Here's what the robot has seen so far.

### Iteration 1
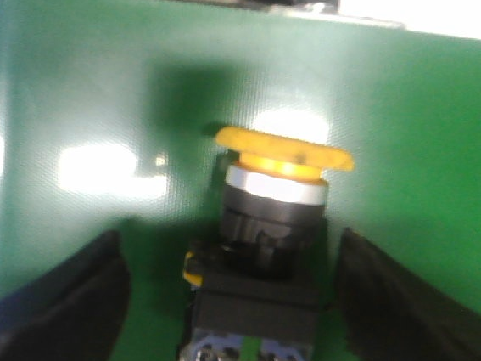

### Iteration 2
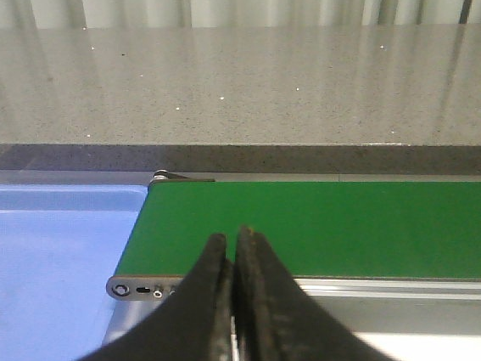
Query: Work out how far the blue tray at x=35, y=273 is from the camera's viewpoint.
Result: Close to 46.6 cm.
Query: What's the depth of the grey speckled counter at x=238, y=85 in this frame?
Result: Maybe 69.9 cm.
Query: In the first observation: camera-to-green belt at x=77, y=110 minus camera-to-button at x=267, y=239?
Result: 2.8 cm more distance.
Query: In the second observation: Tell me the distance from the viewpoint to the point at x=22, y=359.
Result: Approximately 37.5 cm.
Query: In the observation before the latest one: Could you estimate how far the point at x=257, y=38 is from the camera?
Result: Somewhere near 13.5 cm.
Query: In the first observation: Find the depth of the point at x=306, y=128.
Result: It's about 13.9 cm away.
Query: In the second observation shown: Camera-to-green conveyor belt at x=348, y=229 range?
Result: 41.0 cm from the camera.
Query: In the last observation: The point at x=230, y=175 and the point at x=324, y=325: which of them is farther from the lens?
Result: The point at x=230, y=175, I'd say.
